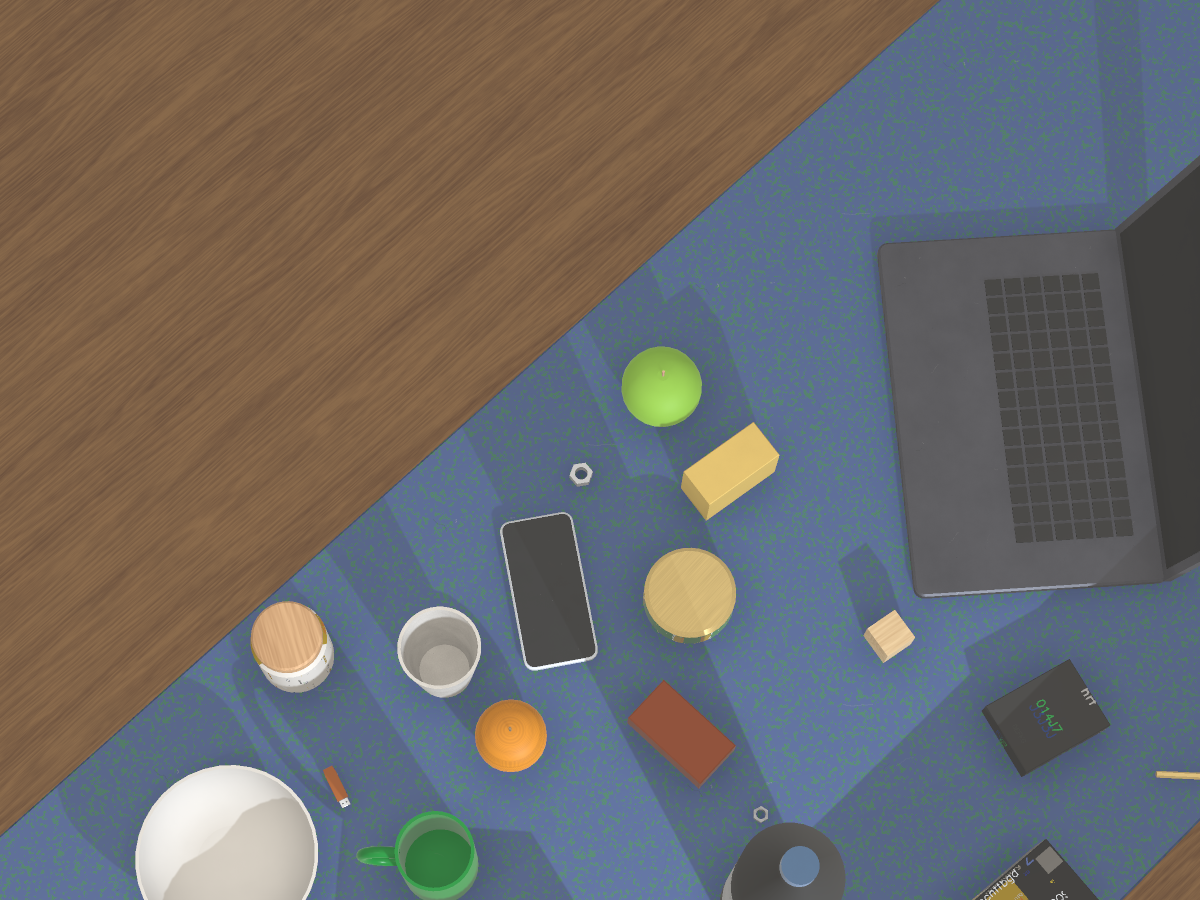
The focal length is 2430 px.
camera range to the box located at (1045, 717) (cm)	221
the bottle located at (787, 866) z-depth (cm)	189
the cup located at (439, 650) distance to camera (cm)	225
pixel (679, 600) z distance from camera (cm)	223
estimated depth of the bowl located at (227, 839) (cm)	219
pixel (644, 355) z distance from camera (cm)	227
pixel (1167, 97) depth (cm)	242
